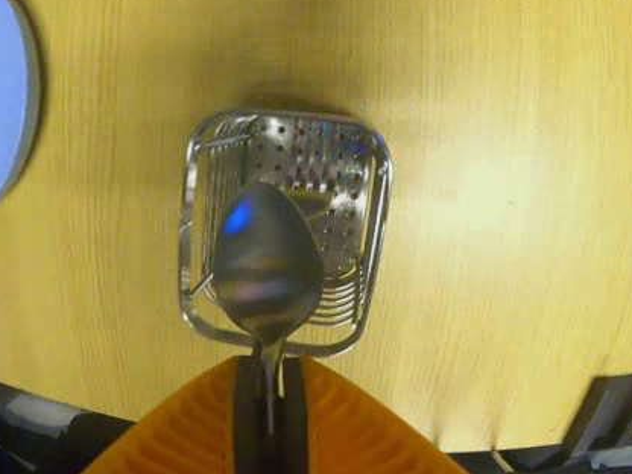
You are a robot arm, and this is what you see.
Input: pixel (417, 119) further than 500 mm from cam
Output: No.
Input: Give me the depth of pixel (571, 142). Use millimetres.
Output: 242 mm.
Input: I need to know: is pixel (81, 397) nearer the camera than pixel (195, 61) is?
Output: No.
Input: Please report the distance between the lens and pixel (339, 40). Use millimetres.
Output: 244 mm.
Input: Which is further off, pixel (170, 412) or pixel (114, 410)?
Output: Pixel (114, 410).
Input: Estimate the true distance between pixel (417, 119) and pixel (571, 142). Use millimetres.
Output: 89 mm.
